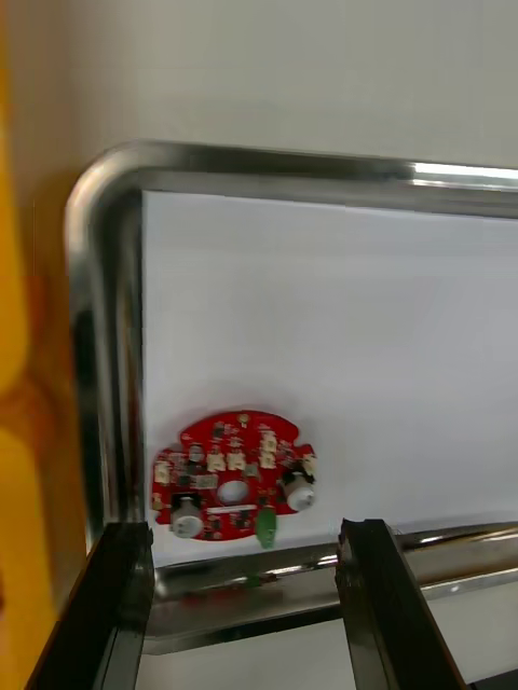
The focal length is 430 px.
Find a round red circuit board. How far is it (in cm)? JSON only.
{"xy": [226, 470], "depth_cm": 22.9}
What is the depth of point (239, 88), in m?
0.20
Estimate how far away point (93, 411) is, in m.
0.20
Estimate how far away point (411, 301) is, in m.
0.25
